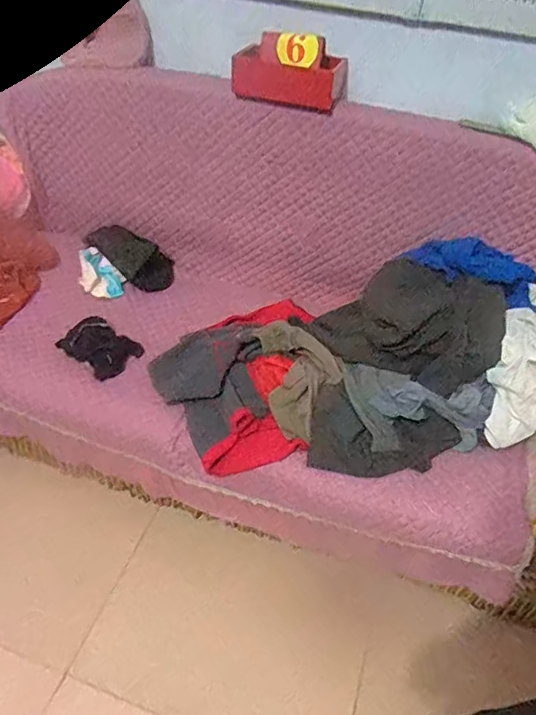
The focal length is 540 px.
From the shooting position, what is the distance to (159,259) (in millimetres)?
1530

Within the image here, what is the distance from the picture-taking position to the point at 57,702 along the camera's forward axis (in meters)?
1.125

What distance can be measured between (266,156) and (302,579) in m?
1.111

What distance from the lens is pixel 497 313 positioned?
1185mm

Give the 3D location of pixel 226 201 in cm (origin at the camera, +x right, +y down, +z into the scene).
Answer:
(-11.3, -42.4, 147.6)

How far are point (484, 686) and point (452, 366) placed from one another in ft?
2.440

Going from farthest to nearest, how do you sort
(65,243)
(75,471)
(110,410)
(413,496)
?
(65,243) > (75,471) > (110,410) > (413,496)

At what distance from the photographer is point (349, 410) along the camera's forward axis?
3.869ft

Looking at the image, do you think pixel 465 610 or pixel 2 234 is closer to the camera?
pixel 465 610

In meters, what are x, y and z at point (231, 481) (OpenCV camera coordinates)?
(-0.081, 0.275, 1.201)

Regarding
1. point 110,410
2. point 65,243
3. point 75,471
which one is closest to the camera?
point 110,410

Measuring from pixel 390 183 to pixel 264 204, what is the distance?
33.1 centimetres

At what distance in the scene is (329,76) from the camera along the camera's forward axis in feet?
4.100

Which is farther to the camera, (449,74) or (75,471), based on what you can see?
(75,471)

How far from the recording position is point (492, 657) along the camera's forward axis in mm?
1250

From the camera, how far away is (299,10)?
1.312 meters

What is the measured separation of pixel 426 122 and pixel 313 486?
867 mm

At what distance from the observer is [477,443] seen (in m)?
1.167

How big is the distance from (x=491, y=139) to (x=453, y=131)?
8.6 centimetres

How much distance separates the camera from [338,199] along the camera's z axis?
4.535 feet

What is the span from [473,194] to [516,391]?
47.4cm

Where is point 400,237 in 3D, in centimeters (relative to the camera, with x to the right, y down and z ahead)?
(33.8, -30.6, 138.6)

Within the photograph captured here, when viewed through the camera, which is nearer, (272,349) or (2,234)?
(272,349)
